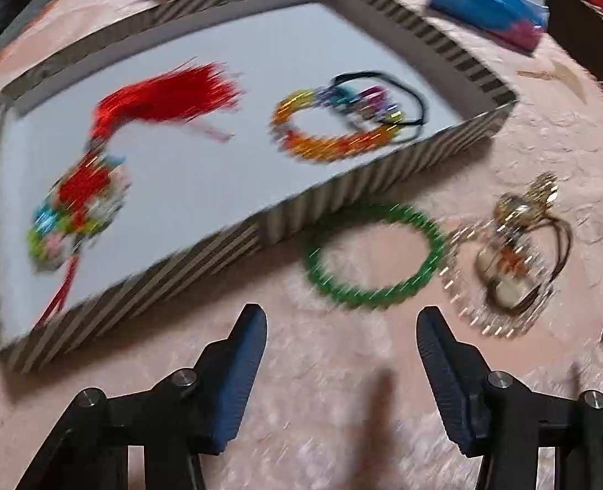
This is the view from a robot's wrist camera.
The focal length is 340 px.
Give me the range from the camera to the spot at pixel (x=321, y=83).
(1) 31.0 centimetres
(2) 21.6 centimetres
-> 2
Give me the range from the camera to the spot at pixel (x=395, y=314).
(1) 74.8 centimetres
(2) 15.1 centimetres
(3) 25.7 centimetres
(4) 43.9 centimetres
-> 2
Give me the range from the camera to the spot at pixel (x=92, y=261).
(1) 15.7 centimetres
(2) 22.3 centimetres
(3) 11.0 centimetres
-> 1
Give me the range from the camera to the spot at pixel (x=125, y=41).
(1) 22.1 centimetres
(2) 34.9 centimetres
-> 1
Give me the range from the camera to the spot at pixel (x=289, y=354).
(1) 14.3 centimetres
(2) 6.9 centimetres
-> 1
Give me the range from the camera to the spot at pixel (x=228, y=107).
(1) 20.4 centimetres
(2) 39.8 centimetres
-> 1
